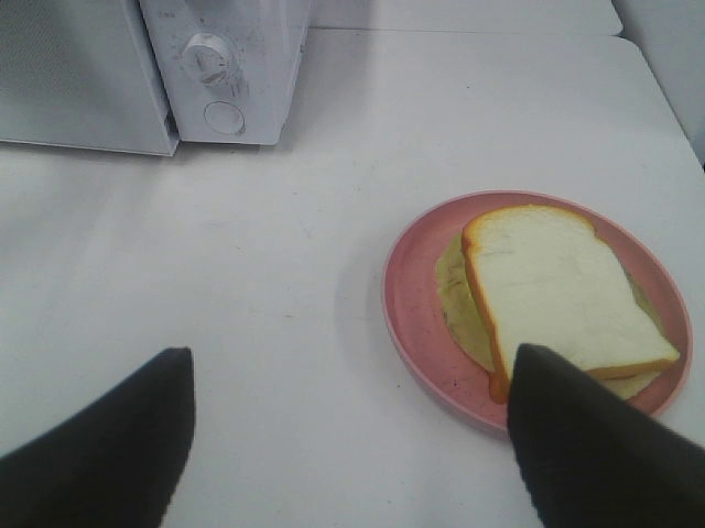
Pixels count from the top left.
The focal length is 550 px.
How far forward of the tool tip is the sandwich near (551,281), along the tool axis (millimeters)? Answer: 234 millimeters.
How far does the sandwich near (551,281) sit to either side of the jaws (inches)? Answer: Right by 5 inches.
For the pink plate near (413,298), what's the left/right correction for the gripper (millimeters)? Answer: Right by 52 millimeters.
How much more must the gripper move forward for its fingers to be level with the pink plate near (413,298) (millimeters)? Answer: 271 millimeters.
